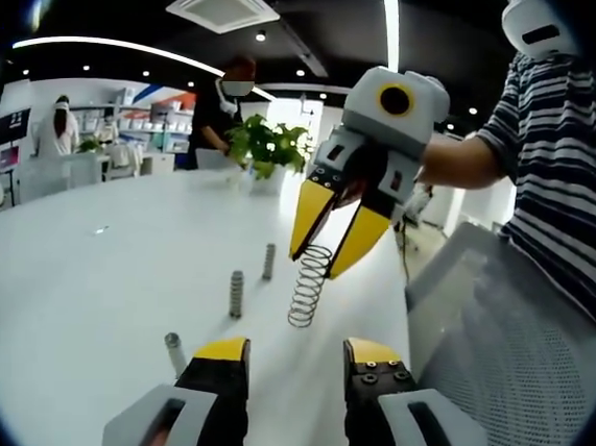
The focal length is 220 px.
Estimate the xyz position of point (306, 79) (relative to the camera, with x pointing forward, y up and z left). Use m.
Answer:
(4.402, 3.371, -0.179)

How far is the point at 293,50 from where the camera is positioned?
3200 millimetres

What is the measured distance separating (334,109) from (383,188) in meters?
5.574

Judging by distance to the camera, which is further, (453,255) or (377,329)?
(453,255)

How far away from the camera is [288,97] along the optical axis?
5.247 metres

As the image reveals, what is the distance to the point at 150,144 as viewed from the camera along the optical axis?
3406 millimetres

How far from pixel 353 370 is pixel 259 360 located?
139 millimetres

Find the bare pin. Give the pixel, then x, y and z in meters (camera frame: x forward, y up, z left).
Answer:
(174, 350), at (0.117, -0.086, 0.086)

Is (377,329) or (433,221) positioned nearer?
(377,329)

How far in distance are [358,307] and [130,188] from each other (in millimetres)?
903

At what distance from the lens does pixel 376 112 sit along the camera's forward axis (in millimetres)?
155

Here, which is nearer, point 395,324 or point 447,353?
point 447,353

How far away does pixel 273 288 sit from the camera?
0.984ft

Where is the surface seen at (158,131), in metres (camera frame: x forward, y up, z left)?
(3.425, 1.824, 2.710)

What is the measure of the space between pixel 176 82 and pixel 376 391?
5.857m

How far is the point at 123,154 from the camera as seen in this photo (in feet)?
6.342

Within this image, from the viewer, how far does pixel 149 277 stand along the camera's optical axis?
254 mm

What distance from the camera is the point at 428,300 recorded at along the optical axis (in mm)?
304
